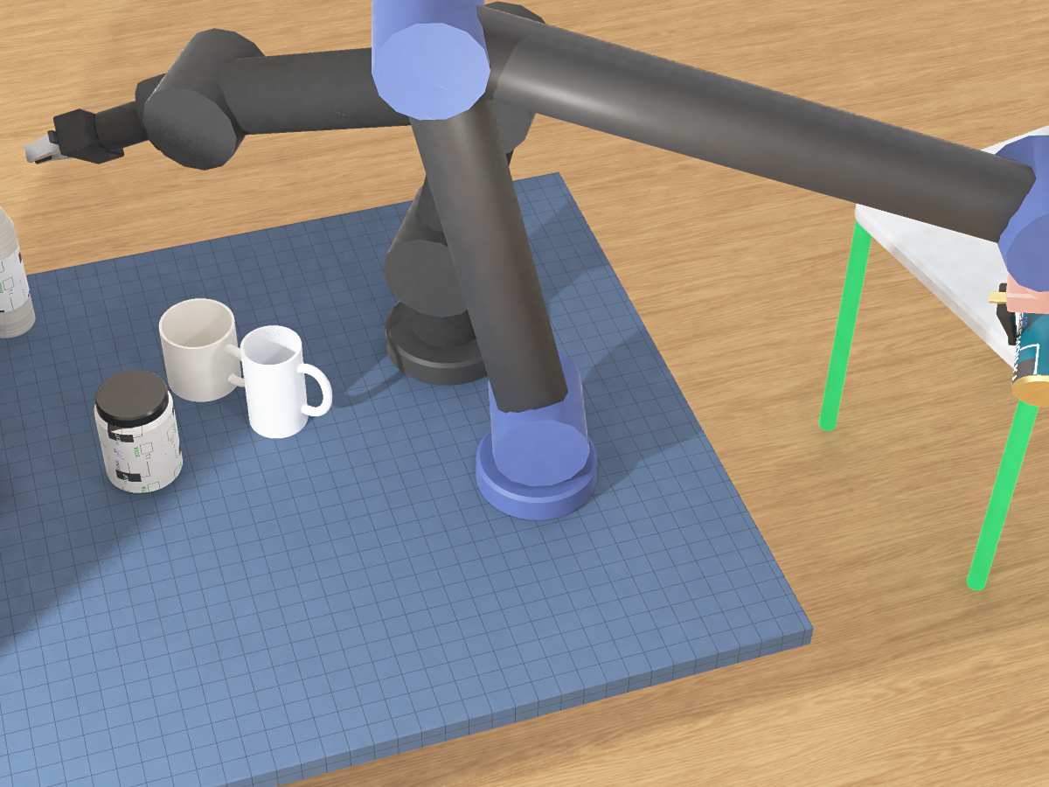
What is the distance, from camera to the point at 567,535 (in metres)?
1.944

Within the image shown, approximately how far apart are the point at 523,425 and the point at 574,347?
0.303m

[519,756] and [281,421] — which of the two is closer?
[281,421]

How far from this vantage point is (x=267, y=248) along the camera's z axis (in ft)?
7.445

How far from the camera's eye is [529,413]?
6.142ft

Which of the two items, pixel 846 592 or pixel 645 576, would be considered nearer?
pixel 645 576

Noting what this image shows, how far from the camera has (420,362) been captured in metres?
2.082

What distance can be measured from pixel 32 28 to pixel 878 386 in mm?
1904

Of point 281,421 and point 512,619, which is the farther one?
point 281,421

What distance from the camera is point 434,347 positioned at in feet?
6.876

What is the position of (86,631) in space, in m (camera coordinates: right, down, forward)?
(-0.440, 0.239, 1.843)

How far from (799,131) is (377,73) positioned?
0.374 meters

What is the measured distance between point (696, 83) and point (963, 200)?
10.51 inches

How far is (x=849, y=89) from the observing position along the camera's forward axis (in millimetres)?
3669

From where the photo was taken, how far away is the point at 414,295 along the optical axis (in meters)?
2.026

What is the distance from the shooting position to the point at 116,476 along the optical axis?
196.0cm

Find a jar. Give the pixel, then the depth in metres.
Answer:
[137, 431], 1.907 metres

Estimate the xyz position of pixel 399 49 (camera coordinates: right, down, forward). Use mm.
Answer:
(-105, -289, 1541)
